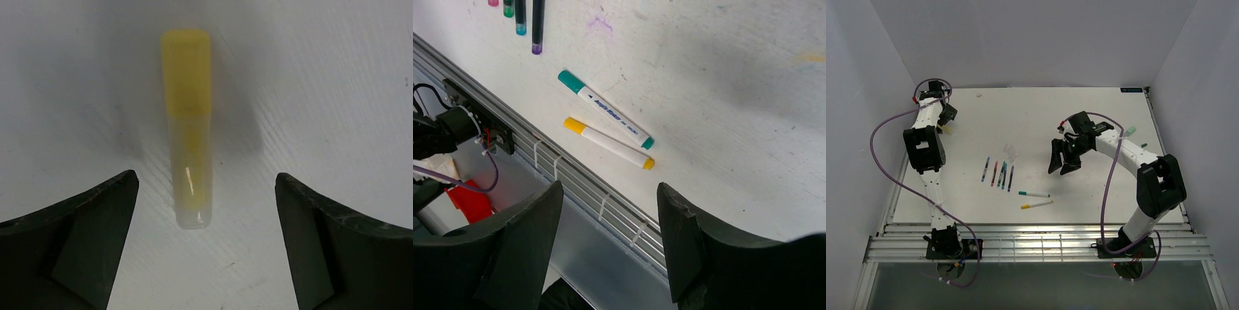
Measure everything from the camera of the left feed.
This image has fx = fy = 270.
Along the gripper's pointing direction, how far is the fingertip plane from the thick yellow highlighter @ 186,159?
1.4 centimetres.

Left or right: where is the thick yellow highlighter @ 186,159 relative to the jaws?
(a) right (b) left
b

